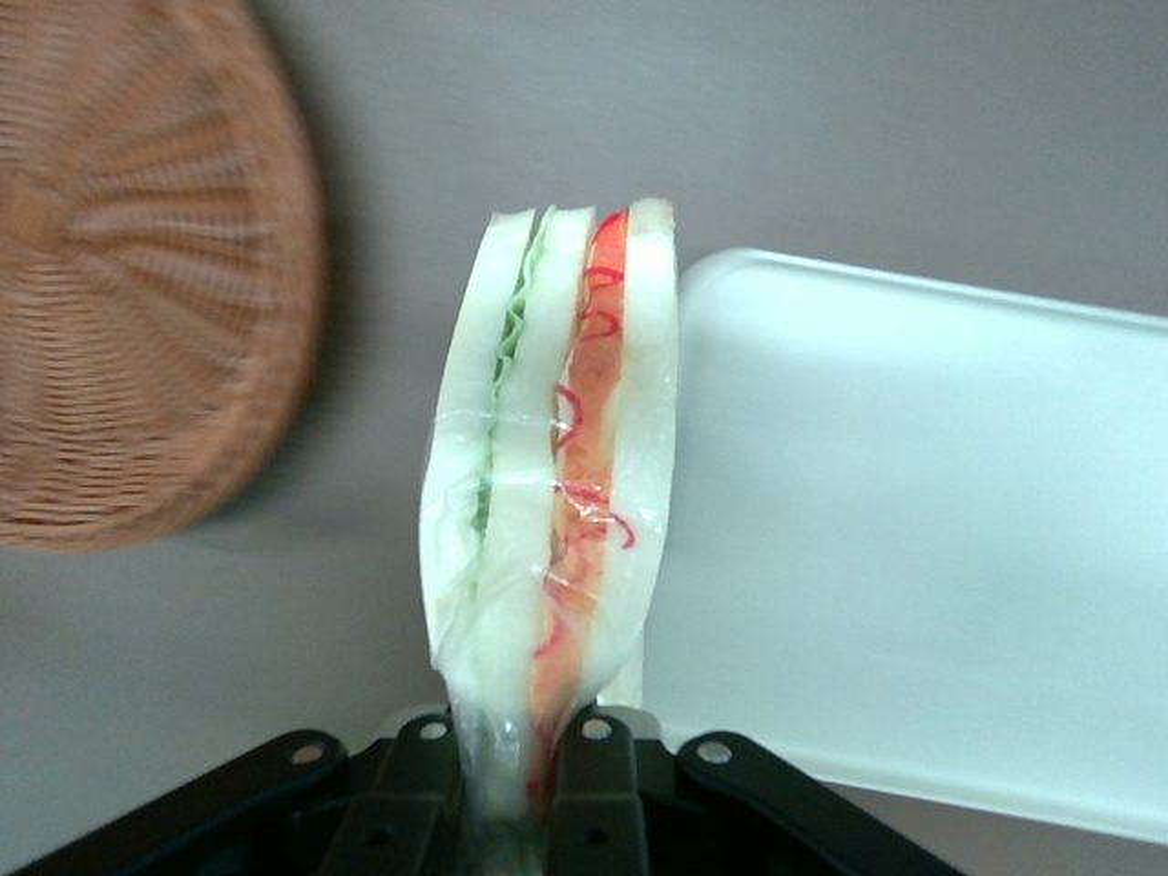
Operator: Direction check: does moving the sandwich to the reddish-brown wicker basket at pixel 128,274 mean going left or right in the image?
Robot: left
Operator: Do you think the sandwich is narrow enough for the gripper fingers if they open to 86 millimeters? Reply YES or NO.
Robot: YES
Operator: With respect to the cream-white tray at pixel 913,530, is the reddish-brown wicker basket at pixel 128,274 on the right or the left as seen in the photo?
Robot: left
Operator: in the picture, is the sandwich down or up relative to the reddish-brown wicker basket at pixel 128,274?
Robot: down
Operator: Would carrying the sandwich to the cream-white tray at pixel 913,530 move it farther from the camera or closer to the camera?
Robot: farther
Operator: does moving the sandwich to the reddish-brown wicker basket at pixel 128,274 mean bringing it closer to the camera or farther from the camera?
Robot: farther
